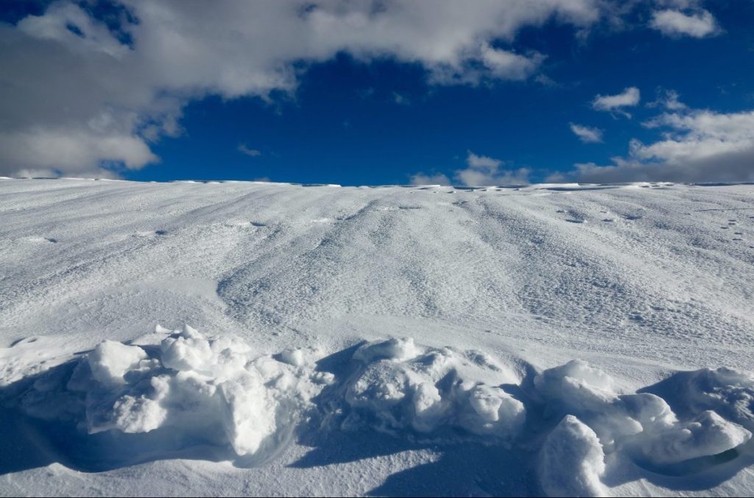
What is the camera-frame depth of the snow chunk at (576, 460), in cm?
139.0
